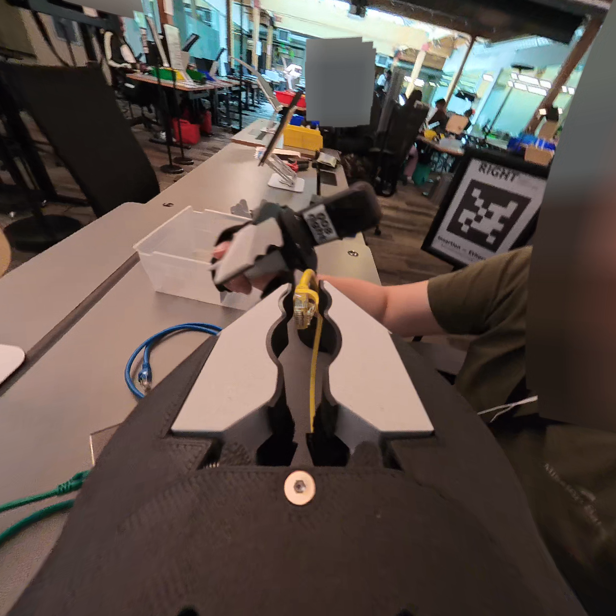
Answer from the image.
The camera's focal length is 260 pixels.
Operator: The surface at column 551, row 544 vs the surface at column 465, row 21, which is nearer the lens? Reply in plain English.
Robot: The surface at column 551, row 544, I think.
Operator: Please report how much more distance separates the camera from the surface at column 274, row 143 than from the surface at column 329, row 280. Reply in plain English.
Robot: About 56.5 centimeters further away.
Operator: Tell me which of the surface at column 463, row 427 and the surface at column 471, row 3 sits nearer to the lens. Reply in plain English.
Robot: That would be the surface at column 463, row 427.
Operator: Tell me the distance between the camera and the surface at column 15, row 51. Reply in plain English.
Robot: The camera is 404.3 centimeters from the surface at column 15, row 51.
